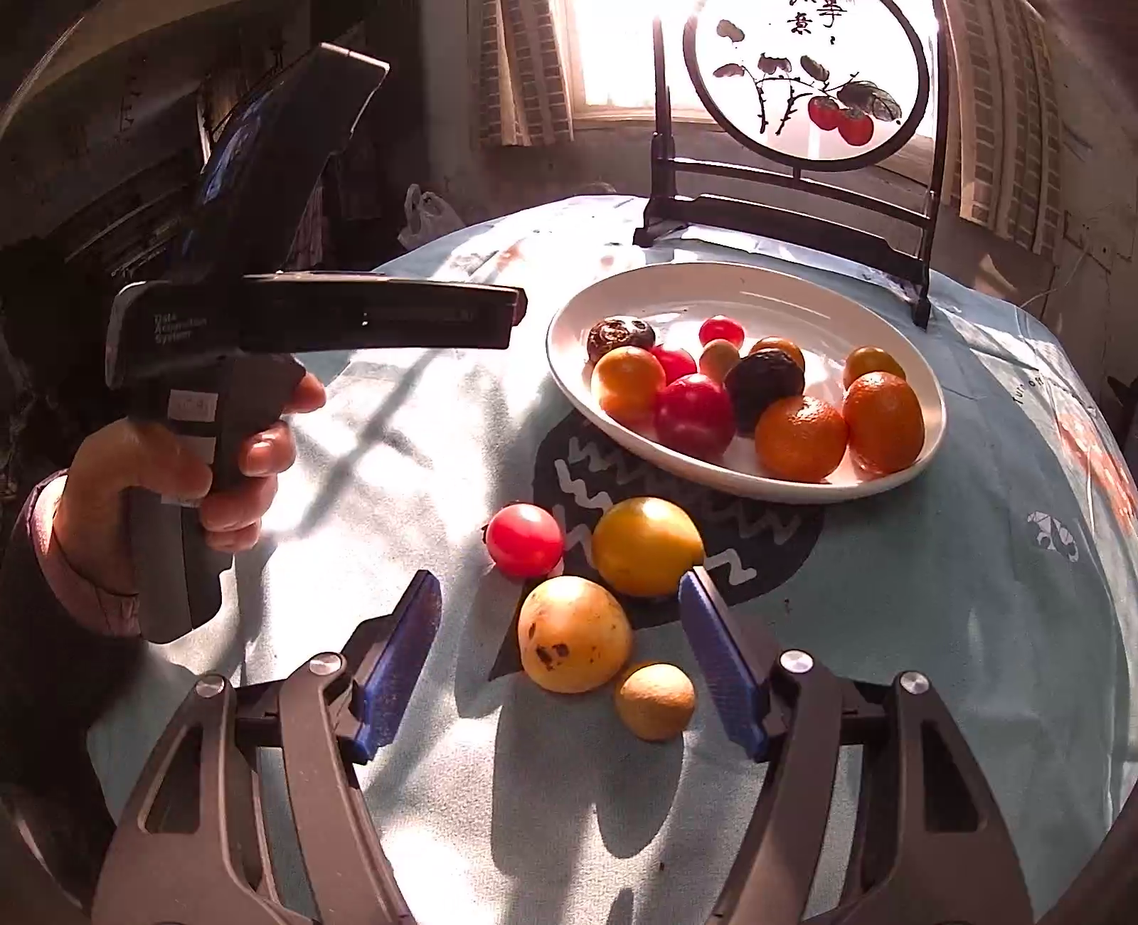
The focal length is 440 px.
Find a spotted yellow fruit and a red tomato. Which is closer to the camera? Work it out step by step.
Spotted yellow fruit: at (572, 632), depth ≈ 12.5 cm
Red tomato: at (524, 540), depth ≈ 16.5 cm
Depths: 12.5 < 16.5
Answer: spotted yellow fruit
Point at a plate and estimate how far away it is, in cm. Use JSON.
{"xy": [932, 442], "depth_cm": 16.5}
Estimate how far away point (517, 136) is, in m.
0.95
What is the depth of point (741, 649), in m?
0.08
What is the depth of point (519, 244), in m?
0.46
